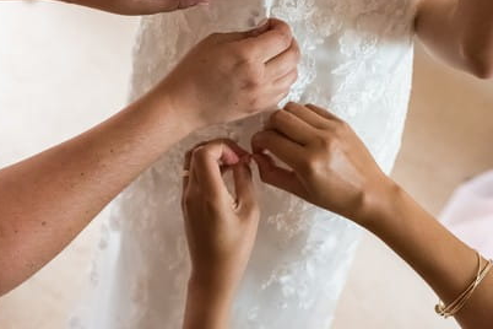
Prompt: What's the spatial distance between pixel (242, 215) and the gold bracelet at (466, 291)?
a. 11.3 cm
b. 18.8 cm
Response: b. 18.8 cm

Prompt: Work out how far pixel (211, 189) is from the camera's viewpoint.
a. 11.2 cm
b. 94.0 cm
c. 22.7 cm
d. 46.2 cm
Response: b. 94.0 cm

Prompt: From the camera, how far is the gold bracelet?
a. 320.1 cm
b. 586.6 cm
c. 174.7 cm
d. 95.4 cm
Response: d. 95.4 cm

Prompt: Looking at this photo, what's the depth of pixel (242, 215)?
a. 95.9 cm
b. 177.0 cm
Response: a. 95.9 cm

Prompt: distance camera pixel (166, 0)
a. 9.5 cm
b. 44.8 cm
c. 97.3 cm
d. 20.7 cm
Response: c. 97.3 cm

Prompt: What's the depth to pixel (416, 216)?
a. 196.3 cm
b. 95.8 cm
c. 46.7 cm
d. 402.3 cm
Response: b. 95.8 cm

